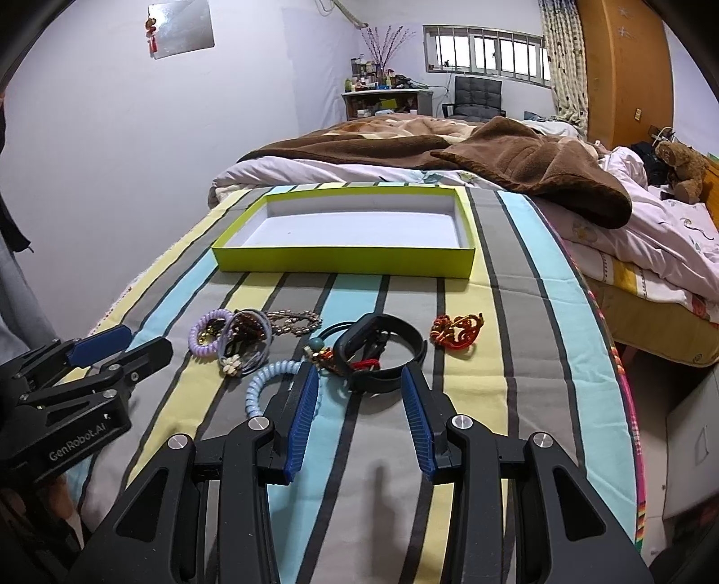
Of the point at column 446, row 157 and the point at column 147, row 408, the more distant from the viewpoint is the point at column 446, row 157.
When the point at column 230, row 385 and the point at column 437, row 83 are compared by distance to the camera, the closer is the point at column 230, row 385.
The segment joining the point at column 356, row 471 and the point at column 230, row 385 has a length of 11 cm.
Between the point at column 552, row 218 and the point at column 147, row 408, the distance is 72 cm.
